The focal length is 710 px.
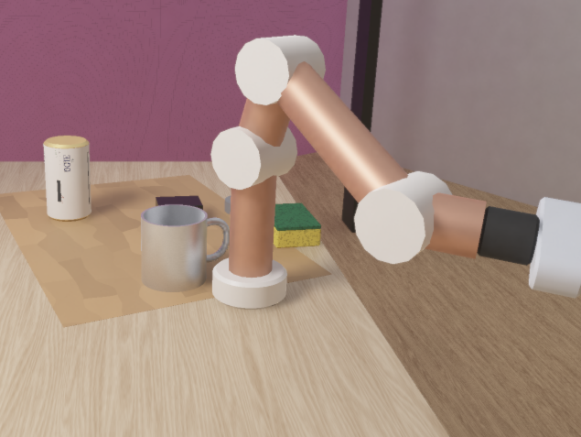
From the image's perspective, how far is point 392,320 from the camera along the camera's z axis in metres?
2.709

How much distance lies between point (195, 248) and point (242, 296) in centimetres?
9.0

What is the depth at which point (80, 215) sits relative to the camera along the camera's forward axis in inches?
43.55

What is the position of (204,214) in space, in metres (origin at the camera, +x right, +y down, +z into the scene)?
(-0.110, -0.005, 0.913)

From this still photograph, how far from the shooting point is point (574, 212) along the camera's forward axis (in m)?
0.641

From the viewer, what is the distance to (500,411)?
2.181 meters

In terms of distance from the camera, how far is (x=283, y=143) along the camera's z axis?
0.825 meters

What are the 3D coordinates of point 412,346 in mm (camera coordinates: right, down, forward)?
(432, 455, 2527)

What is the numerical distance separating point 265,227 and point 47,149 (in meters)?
0.418

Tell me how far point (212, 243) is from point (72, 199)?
0.231 metres

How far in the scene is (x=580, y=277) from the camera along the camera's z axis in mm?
589

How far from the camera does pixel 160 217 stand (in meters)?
0.935

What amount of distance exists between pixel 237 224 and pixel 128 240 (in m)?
0.266

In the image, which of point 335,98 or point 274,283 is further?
point 274,283

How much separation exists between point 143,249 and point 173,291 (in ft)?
0.213

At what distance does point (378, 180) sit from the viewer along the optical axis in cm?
66.5

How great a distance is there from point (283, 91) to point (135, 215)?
0.482 m

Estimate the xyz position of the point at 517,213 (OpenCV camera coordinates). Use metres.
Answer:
(0.205, -0.005, 0.637)

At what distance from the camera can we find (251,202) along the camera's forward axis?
2.720ft
